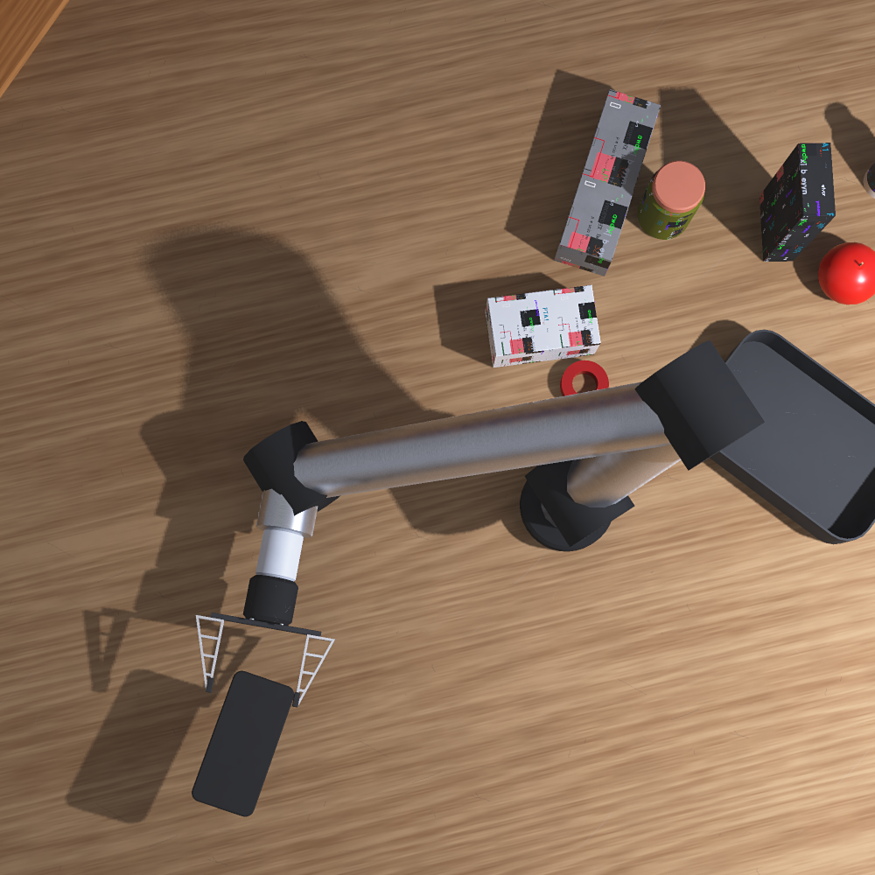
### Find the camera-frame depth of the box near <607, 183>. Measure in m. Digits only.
1.65

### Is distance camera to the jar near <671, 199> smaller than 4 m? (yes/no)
Yes

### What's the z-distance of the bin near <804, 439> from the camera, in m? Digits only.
1.68

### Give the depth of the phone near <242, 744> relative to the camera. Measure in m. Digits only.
1.51

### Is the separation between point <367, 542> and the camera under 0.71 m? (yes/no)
No

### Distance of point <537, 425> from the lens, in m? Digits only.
1.36

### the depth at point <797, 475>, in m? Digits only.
1.67

